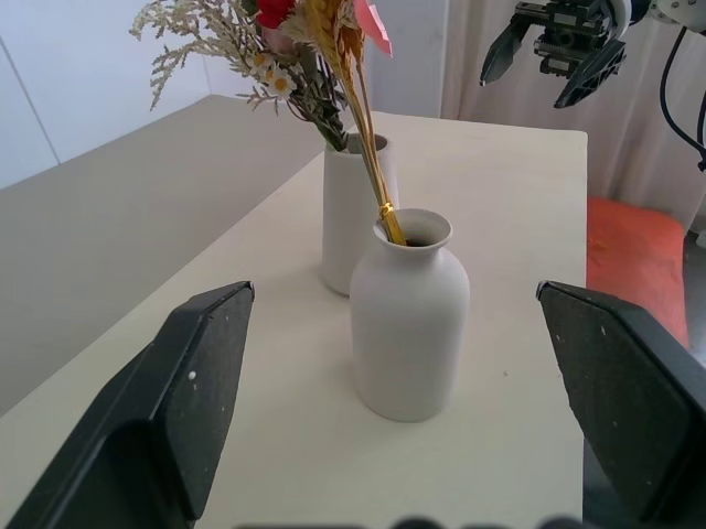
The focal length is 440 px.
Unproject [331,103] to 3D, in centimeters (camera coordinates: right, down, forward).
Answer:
(-1.6, -12.3, 32.2)

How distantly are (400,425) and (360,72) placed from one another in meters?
0.232

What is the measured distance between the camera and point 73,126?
70.2 cm

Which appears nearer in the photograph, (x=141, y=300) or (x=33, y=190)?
(x=141, y=300)

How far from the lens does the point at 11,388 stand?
34.0 centimetres

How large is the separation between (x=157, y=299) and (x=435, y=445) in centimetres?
29.2

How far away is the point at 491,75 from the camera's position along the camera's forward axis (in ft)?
1.238

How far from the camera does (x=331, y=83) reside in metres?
0.313

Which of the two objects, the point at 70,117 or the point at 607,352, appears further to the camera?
the point at 70,117

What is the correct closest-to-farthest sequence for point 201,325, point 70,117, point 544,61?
1. point 201,325
2. point 544,61
3. point 70,117

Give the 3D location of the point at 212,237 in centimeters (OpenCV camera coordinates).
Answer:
(-16.5, -3.6, 50.5)

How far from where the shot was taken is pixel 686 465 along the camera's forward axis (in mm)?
61

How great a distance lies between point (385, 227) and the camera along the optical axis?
0.884 ft

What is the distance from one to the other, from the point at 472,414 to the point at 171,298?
0.967 ft

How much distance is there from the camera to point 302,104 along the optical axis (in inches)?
12.40

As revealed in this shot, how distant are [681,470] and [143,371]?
80 millimetres

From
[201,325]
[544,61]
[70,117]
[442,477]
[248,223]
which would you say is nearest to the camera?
[201,325]

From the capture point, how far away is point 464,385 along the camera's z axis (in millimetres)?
327

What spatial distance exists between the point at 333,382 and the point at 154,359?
0.907 ft

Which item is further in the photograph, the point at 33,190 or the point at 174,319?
the point at 33,190

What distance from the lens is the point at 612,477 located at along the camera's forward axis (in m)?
0.075

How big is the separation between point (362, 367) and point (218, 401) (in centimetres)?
22.1

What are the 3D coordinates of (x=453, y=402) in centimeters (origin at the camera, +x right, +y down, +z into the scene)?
(7.3, 9.9, 31.5)
